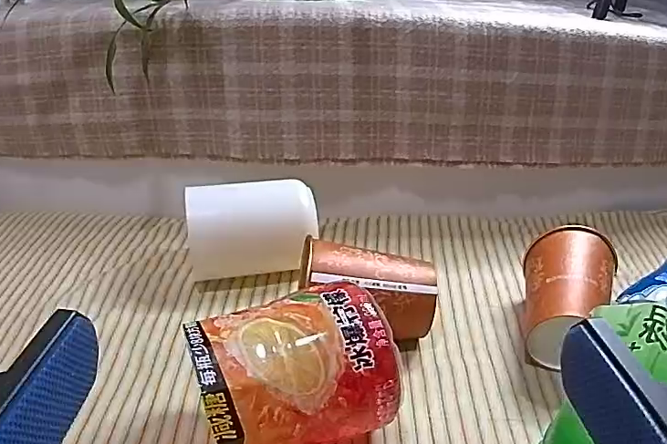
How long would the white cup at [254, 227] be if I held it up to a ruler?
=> around 9 centimetres
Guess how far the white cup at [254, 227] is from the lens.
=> around 39 centimetres
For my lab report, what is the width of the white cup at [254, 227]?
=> around 7 centimetres
